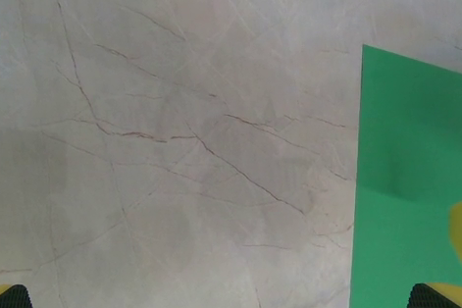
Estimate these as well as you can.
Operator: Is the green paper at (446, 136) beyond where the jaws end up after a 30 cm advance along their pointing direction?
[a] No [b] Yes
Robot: [a] No
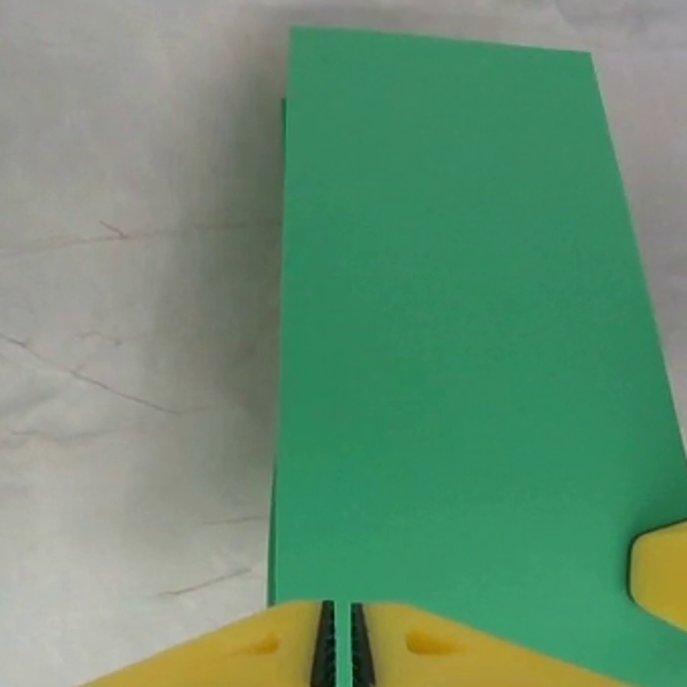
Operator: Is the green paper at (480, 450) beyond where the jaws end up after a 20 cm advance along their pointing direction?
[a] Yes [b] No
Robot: [b] No
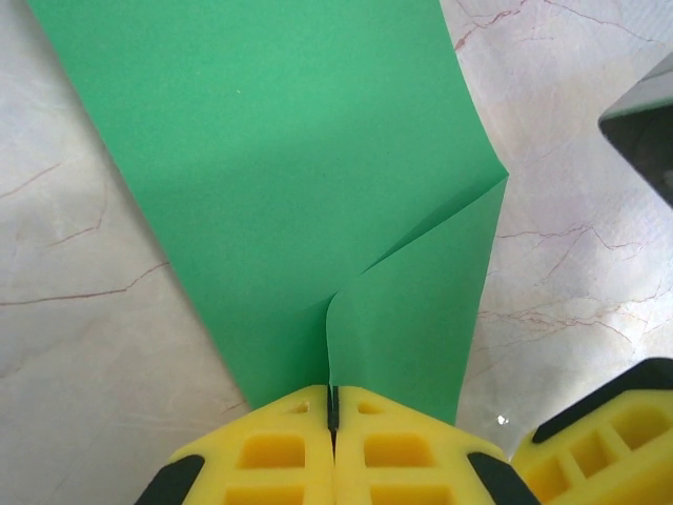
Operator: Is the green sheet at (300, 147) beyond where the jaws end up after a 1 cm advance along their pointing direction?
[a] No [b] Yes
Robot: [b] Yes
